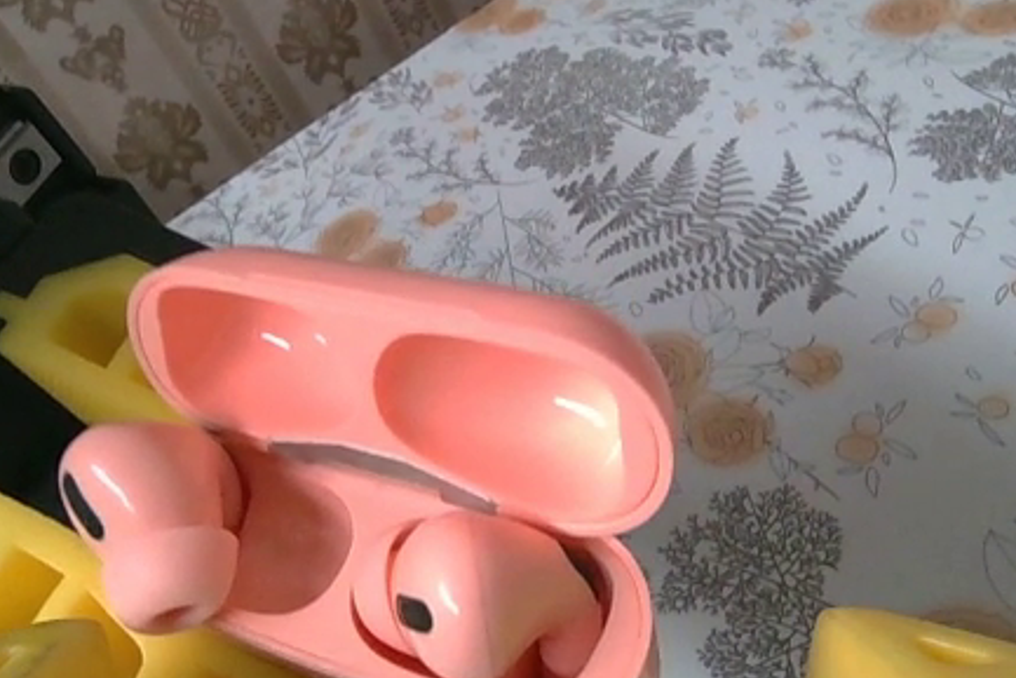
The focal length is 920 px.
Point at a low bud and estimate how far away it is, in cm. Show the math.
Pixel: (482, 601)
Edges: (443, 675), (518, 524)
Span in pixels = √((518 − 443)² + (675 − 524)²) = 169 px
Actual span ≈ 1.4 cm
Distance = focal length × actual span ÷ span in pixels = 920 × 1.4 ÷ 169 = 7.6 cm
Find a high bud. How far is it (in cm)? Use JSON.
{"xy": [151, 519], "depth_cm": 8.9}
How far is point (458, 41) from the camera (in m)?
0.620
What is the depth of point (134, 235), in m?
0.126
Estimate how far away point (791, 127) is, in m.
0.418
